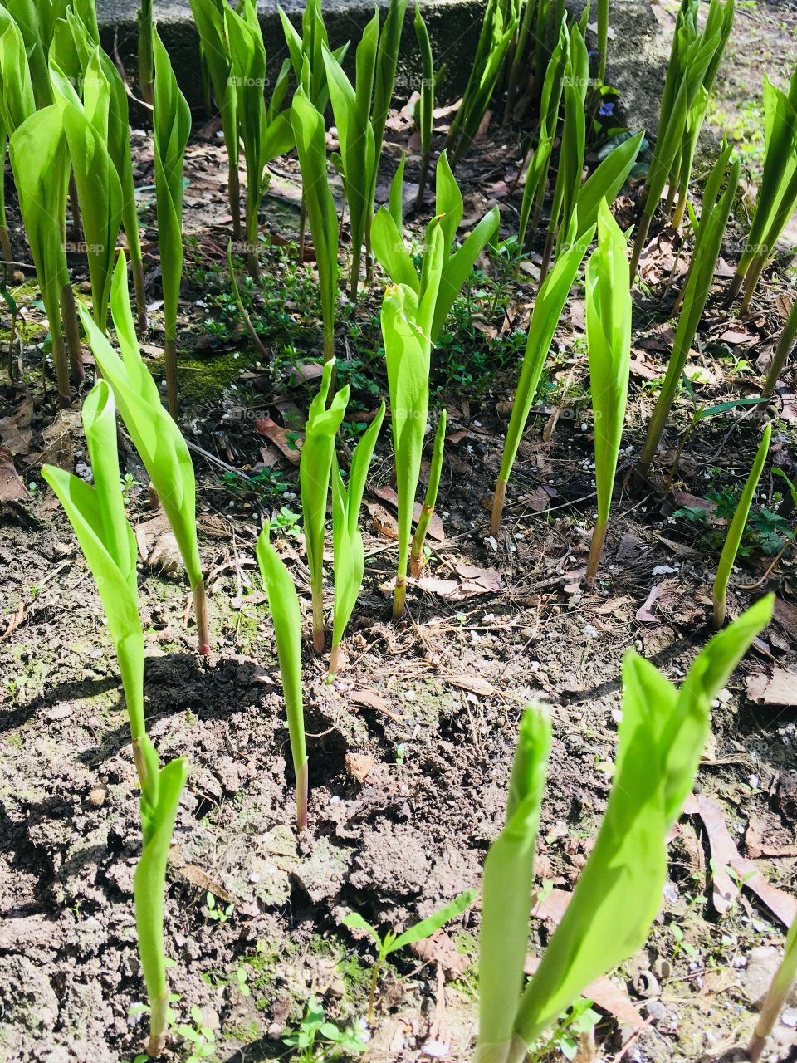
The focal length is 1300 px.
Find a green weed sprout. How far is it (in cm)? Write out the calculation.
Location: (109, 546)
Endpoints: (86, 397), (144, 773)
Apparent size = sqrt((144 - 86)^2 + (773 - 397)^2) = 380 px
Physical size: about 14.0 cm
Depth = focal length * physical size / apparent size = 1300 * 14.0 / 380 = 47.9 cm
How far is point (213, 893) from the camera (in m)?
0.52
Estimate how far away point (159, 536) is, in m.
0.67
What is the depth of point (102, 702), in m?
0.59
